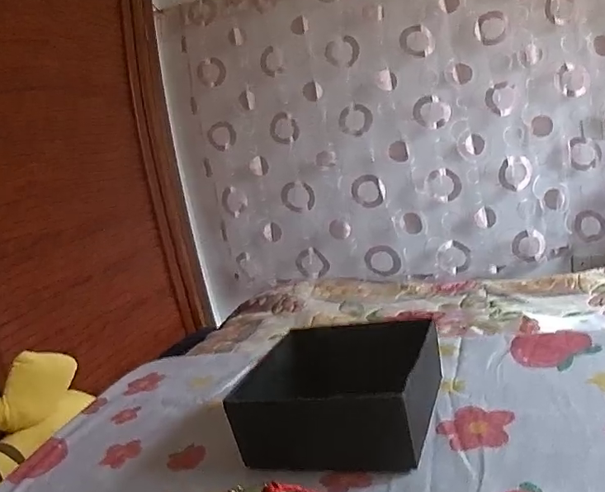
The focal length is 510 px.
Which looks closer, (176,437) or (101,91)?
(176,437)

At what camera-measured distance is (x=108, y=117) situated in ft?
4.230

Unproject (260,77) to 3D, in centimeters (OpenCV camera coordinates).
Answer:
(-21.6, -77.9, 225.6)

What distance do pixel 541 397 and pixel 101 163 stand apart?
1207 mm

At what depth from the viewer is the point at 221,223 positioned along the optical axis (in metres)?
2.480

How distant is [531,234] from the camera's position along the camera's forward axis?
2.022 m

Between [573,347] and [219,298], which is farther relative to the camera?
[219,298]

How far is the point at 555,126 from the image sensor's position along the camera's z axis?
6.197 ft

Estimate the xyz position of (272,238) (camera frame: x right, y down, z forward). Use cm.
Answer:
(-14.1, -3.9, 241.2)

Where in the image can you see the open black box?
(338, 397)

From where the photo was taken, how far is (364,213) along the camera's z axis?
2.244 m

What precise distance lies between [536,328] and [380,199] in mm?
1280

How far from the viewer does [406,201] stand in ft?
7.133

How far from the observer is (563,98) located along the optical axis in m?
1.844

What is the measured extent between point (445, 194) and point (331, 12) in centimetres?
96.1

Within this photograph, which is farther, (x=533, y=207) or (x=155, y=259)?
(x=533, y=207)

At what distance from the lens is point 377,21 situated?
2038 millimetres

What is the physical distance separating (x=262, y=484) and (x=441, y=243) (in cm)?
195.9
